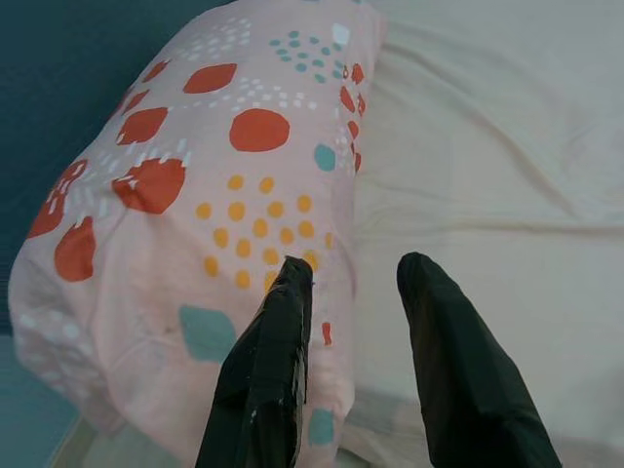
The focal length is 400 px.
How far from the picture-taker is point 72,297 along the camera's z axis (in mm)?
334

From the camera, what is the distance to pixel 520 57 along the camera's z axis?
618mm

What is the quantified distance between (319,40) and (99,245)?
0.34 m

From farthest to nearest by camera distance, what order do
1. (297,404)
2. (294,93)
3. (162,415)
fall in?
(294,93) → (162,415) → (297,404)

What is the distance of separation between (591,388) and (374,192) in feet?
0.95

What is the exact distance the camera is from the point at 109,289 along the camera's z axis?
0.32 metres

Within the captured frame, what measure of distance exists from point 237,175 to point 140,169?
90 millimetres

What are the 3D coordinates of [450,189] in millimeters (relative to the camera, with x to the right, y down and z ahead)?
(162, -55, 482)

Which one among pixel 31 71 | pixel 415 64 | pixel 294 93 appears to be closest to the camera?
pixel 294 93

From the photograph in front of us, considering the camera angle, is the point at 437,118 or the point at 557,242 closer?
the point at 557,242

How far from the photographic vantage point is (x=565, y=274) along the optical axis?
15.72 inches

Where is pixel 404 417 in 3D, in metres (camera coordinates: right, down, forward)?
(0.079, 0.166, 0.360)

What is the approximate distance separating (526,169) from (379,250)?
8.34 inches

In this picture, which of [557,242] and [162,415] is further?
[557,242]

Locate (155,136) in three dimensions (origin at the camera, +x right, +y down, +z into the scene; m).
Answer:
(-0.155, -0.096, 0.380)

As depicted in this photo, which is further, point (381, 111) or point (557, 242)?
point (381, 111)

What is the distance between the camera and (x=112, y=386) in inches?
12.71

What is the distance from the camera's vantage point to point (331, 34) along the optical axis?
502mm

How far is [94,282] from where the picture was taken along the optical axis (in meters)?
0.33

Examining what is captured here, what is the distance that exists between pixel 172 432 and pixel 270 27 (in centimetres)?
46.0

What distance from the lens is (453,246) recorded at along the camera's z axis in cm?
43.6

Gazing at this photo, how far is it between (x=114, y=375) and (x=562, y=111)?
0.61 m

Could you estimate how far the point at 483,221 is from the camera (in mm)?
448
